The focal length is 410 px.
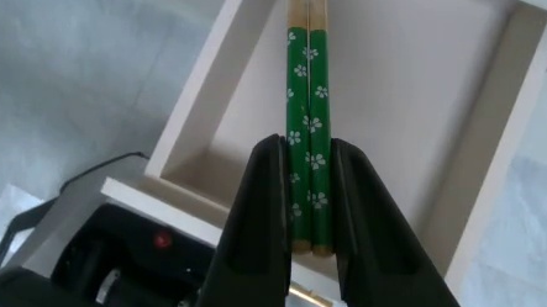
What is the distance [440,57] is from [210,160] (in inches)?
14.23

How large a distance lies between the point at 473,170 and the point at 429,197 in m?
0.101

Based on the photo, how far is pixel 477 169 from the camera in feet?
1.481

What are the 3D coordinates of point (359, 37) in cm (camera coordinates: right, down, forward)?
(12.6, -16.9, 59.2)

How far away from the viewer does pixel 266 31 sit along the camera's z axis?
595 millimetres

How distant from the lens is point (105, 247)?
2.444 feet

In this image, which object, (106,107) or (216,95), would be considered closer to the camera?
(216,95)

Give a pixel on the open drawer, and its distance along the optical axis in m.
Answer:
[242, 101], 0.585 m

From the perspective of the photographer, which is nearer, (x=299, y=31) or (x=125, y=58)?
(x=299, y=31)

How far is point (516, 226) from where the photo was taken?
893 mm

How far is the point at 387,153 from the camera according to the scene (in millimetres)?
564

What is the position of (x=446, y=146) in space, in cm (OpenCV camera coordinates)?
(24.0, -1.0, 55.8)

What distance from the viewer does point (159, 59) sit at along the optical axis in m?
1.026

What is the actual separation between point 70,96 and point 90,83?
62mm

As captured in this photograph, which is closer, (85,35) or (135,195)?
(135,195)

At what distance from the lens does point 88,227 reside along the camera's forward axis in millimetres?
733

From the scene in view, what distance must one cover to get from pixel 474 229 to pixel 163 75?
2.707ft

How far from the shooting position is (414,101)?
0.572m
